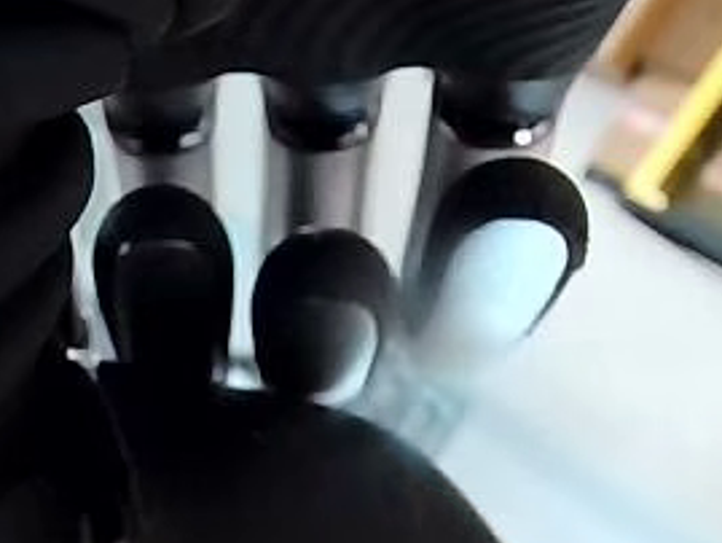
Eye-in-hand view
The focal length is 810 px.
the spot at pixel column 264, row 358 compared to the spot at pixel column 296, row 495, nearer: the spot at pixel column 296, row 495
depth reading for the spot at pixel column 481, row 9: 0.095 meters
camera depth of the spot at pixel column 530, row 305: 0.126 meters
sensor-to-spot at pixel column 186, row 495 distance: 0.074 meters
